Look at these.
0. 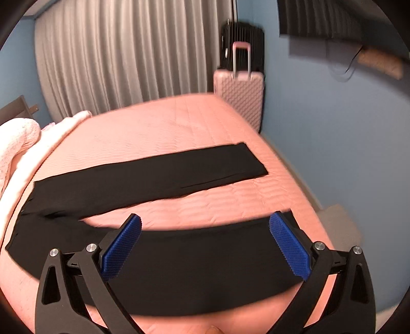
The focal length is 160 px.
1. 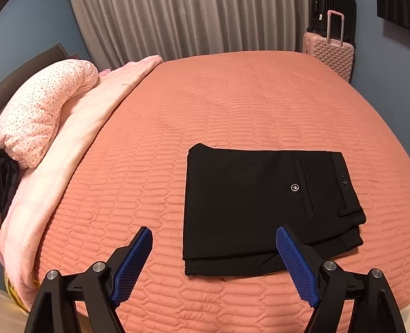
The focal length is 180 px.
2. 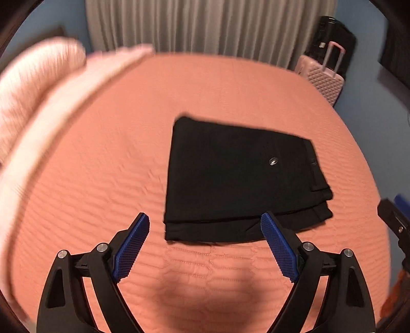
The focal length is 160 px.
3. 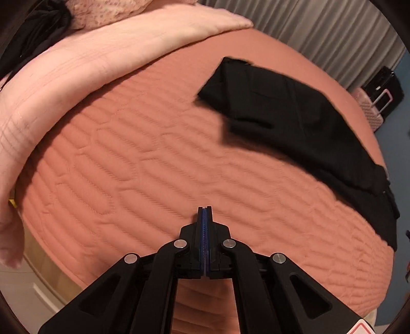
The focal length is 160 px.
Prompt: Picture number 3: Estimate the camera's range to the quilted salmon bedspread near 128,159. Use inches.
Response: The distance between the lens and the quilted salmon bedspread near 128,159 is 4.2 in.

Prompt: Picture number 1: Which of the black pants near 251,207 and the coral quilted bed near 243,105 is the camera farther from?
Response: Between the black pants near 251,207 and the coral quilted bed near 243,105, the one lying at greater depth is the coral quilted bed.

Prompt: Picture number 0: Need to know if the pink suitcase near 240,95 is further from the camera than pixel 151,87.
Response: no

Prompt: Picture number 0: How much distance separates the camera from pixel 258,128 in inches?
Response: The z-distance from the camera to pixel 258,128 is 56.1 in.

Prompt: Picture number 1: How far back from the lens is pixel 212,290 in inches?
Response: As far as I can tell, pixel 212,290 is 9.3 in from the camera.

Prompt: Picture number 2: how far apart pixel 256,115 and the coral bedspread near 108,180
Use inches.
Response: The distance of pixel 256,115 from the coral bedspread near 108,180 is about 16.0 in.

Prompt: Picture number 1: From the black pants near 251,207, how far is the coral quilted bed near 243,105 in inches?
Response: Straight-line distance, the black pants near 251,207 to the coral quilted bed near 243,105: 15.0 in.

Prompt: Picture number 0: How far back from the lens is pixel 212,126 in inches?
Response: Relative to the camera, pixel 212,126 sits at a depth of 23.9 in.

